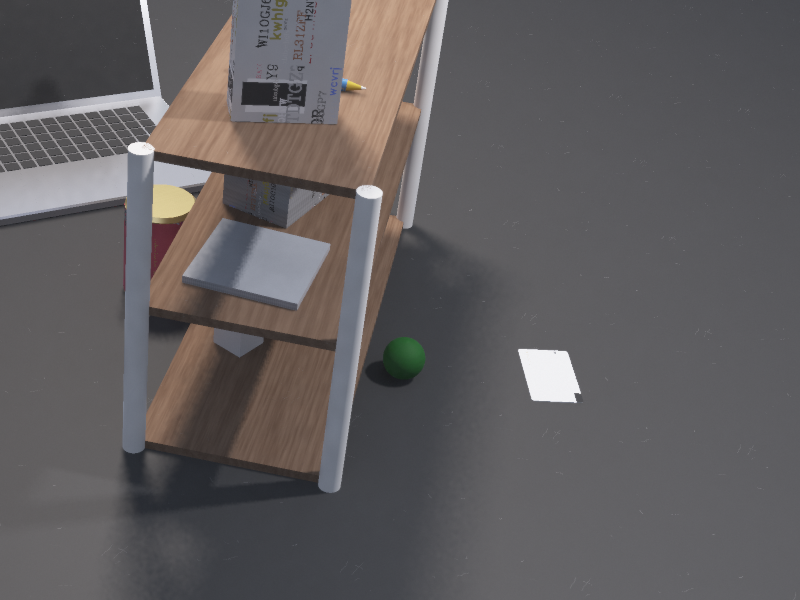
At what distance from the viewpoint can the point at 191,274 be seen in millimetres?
1153

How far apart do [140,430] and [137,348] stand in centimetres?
9.3

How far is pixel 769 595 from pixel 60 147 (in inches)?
38.01

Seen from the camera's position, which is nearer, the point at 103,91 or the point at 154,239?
the point at 154,239

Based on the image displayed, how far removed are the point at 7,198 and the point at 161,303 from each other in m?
0.459

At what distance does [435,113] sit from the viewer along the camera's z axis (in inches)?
72.57

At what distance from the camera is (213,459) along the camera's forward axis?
1.203 m

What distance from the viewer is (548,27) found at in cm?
215.3

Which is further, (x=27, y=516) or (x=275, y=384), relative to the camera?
(x=275, y=384)

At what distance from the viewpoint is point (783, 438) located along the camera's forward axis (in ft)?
4.409

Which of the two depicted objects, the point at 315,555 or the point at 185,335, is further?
the point at 185,335

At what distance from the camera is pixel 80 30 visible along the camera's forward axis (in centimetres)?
168.9

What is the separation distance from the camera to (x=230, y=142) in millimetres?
1062

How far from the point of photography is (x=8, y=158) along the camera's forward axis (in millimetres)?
1568

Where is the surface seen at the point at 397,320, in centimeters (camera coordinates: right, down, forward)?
(-0.3, 2.2, 142.4)

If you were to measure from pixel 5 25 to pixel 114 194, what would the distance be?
28.8cm

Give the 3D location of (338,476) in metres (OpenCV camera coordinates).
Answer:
(-0.055, 0.157, 1.183)

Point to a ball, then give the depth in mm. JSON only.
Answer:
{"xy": [404, 358], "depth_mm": 1313}
